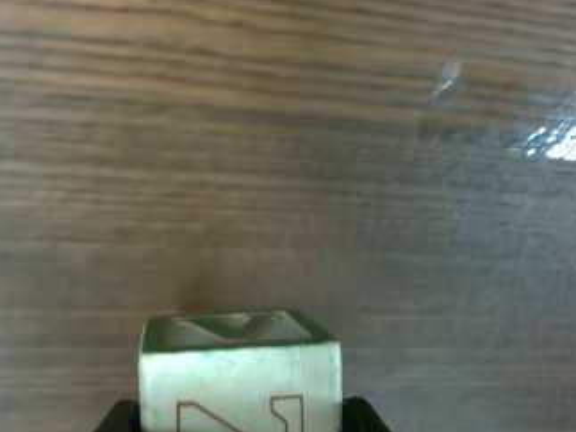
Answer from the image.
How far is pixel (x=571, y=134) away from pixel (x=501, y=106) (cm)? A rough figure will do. 2 cm or so.
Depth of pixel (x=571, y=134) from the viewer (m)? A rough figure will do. That's 0.14 m.
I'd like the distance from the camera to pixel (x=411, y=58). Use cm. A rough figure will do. The camera is 13 cm from pixel (x=411, y=58).
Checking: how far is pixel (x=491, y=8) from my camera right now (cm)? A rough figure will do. 13 cm or so.
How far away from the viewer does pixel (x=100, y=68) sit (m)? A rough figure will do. Somewhere near 0.11 m.
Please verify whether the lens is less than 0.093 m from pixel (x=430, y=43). nope
